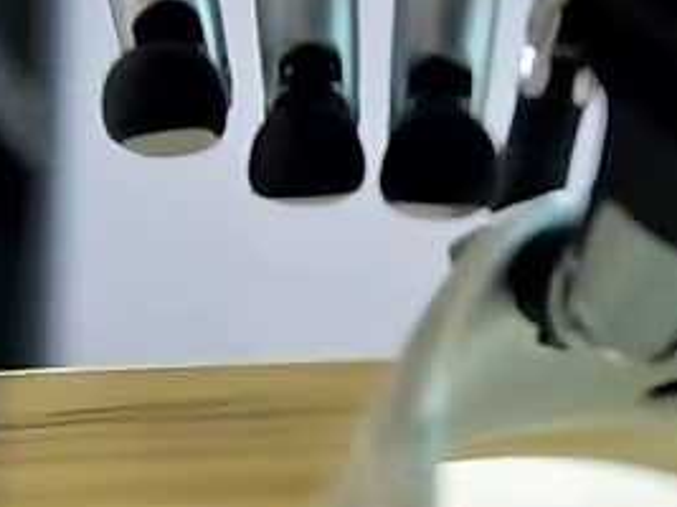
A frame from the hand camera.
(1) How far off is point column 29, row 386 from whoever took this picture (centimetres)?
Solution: Approximately 17.6cm.
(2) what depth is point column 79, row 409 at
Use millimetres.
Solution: It's roughly 173mm from the lens.
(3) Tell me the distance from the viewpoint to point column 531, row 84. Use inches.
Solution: It's 4.1in away.
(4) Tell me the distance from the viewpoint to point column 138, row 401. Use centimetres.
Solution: I'd say 17.0cm.
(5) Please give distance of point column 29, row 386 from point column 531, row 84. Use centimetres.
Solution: It's about 12.5cm.
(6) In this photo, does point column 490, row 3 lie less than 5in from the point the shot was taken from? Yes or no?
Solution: yes
